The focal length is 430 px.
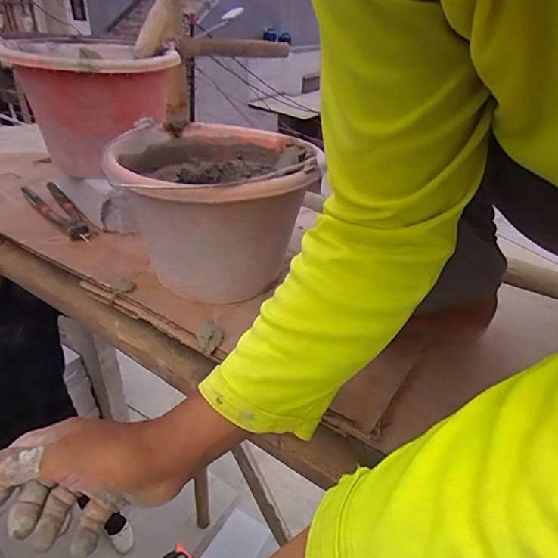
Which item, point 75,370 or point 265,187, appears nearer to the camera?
point 265,187

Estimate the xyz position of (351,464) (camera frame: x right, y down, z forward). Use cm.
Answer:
(6.4, 16.4, 37.8)

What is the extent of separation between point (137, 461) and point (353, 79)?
0.848 ft

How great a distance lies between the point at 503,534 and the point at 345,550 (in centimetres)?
6.8

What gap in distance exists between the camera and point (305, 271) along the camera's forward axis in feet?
1.006

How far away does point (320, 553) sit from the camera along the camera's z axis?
200mm

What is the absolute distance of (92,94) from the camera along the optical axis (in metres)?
0.528

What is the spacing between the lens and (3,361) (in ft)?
5.314

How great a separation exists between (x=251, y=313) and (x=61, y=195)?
430 millimetres

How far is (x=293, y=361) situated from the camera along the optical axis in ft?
0.958

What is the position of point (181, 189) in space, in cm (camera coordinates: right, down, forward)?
(-8.4, -7.7, 36.8)

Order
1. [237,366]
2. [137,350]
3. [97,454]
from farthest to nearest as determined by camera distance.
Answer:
[137,350]
[237,366]
[97,454]

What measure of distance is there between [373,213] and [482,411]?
0.128 metres

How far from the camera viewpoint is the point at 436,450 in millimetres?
202

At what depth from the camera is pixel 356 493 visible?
217 mm

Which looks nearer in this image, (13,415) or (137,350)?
(137,350)

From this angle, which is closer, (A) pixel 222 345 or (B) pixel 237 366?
(B) pixel 237 366

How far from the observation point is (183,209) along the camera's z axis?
398mm

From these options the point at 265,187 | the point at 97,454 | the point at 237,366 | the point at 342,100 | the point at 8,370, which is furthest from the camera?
the point at 8,370

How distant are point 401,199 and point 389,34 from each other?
9.0 centimetres

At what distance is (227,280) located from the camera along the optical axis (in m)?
0.474

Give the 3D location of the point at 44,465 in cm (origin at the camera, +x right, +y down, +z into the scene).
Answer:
(-14.1, 11.2, 25.6)

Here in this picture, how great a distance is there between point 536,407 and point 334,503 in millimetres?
110
